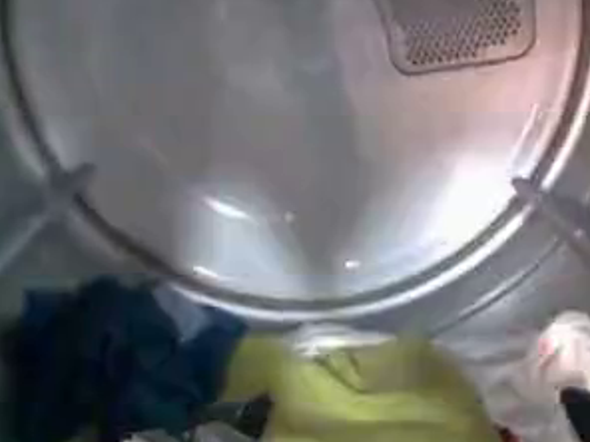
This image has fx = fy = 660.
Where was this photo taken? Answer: Inside a metal dryer drum
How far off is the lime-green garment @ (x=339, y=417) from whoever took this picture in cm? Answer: 58.9
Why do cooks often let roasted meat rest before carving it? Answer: Resting helps the meat keep more of its juices when it is cut.
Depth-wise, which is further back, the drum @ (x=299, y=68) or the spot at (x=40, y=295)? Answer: drum @ (x=299, y=68)
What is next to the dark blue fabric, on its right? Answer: A yellow-green garment is to the right of the dark blue fabric.
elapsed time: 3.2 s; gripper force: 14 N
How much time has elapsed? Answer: 3.2 s
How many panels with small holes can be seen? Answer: One
